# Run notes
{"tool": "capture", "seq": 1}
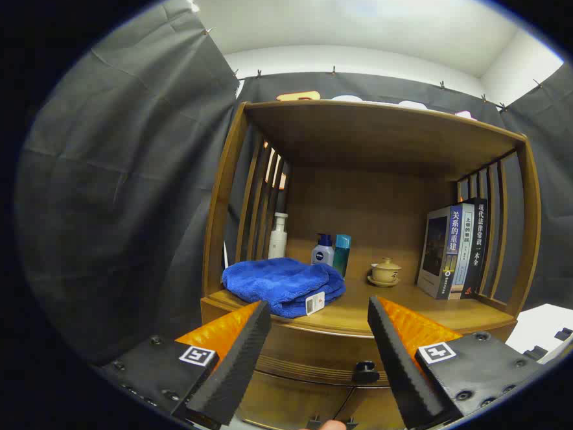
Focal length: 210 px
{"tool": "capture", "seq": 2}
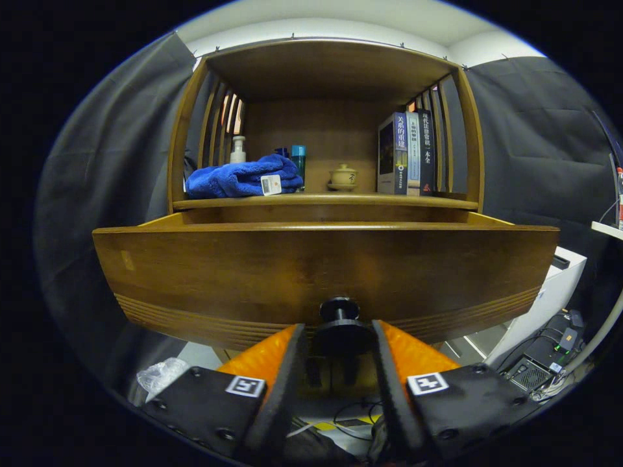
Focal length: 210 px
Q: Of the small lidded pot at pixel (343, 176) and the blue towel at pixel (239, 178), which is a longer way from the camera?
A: The small lidded pot.
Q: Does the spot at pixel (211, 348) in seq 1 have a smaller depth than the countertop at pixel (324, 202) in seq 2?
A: Yes.
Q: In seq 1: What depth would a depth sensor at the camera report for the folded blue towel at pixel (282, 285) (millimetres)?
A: 288 mm.
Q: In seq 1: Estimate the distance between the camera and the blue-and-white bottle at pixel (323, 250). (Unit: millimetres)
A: 535 mm.
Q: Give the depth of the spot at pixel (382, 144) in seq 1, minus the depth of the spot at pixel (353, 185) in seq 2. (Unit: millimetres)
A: -141 mm.
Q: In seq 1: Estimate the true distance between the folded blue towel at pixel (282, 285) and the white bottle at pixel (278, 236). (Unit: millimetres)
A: 268 mm.
